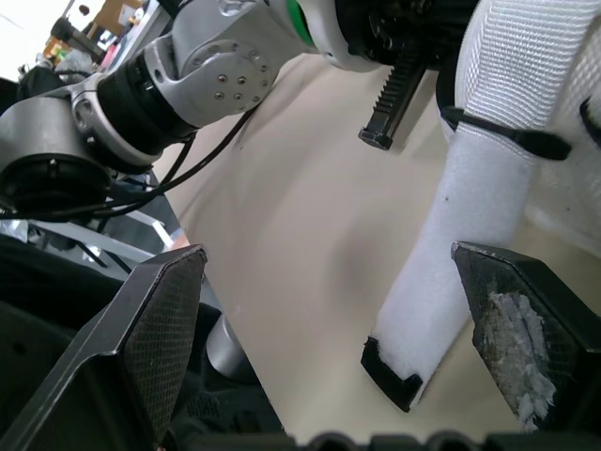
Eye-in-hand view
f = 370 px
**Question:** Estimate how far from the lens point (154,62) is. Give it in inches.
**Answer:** Around 8.1in.

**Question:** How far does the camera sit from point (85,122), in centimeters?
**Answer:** Depth: 22.5cm.

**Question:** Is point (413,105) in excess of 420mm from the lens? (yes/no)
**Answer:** no

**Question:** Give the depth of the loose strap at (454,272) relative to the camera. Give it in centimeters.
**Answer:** Somewhere near 11.0cm.

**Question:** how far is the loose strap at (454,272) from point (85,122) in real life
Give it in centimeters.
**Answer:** Roughly 22.8cm.

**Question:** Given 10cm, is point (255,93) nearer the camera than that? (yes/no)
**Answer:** no

